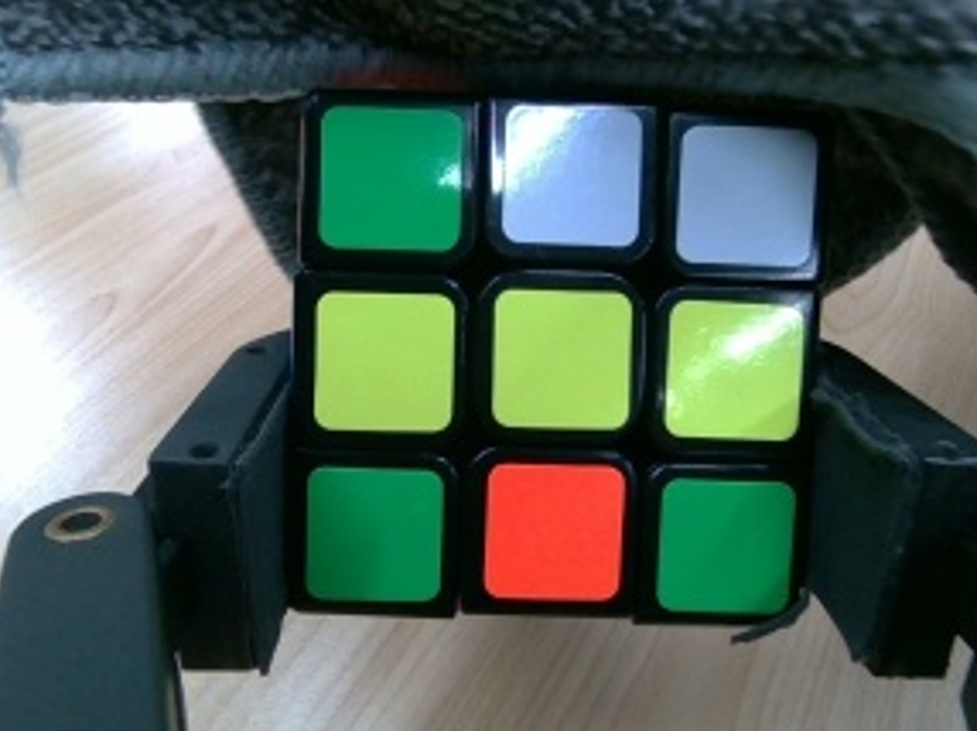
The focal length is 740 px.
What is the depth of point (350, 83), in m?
0.104
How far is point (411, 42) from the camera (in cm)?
10.2
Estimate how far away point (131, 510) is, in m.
0.072
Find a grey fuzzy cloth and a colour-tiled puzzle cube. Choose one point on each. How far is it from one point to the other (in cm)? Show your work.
Grey fuzzy cloth: pixel (138, 29), depth: about 10.2 cm
Colour-tiled puzzle cube: pixel (555, 326), depth: about 8.3 cm
Difference in the image plane: about 7.0 cm
Depth difference = 10.2 - 8.3 = 1.9 cm
Straight-line distance = sqrt(difference in the image plane^2 + depth difference^2) = sqrt(7.0^2 + 1.9^2) = 7.3 cm
